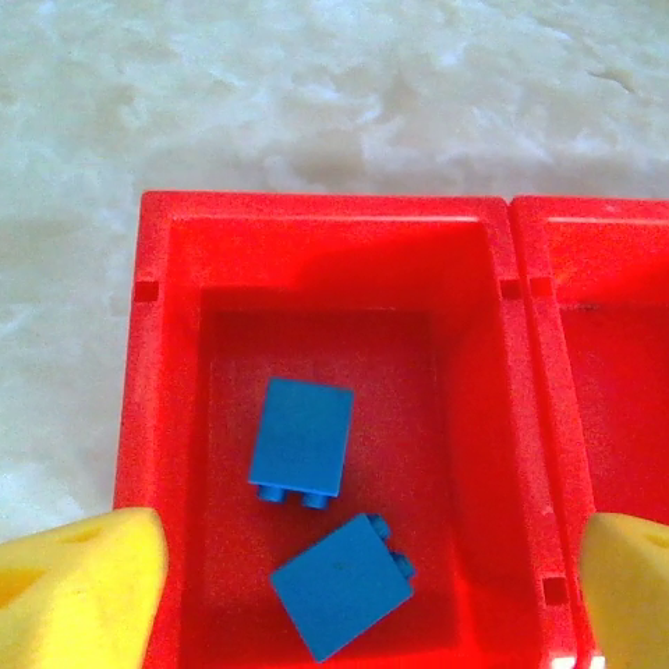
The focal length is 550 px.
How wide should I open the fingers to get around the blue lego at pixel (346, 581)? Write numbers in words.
Four centimetres.
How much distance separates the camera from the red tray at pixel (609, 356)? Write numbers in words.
Twenty-five centimetres.
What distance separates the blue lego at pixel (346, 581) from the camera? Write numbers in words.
Eighteen centimetres.
